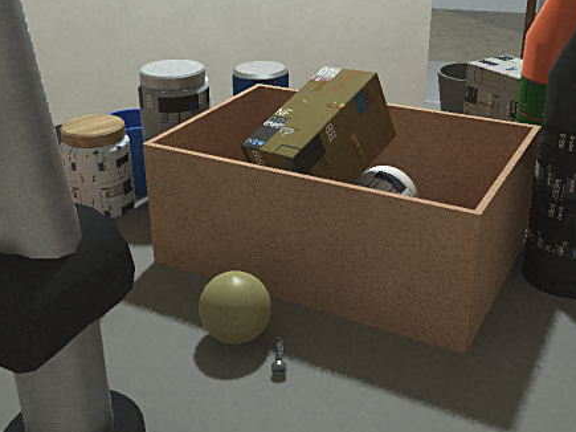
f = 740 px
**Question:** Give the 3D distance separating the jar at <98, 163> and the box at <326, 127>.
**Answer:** They're about 25.8 cm apart.

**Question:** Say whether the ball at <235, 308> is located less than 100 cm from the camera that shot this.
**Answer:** yes

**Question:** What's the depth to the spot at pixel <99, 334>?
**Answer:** Depth: 42.7 cm.

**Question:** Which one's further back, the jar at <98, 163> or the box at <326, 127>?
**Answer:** The jar is the more distant one.

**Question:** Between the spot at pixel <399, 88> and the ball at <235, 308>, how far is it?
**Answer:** Close to 90.4 cm.

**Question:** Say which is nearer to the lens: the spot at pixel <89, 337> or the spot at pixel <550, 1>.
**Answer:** The spot at pixel <89, 337>, by the look of it.

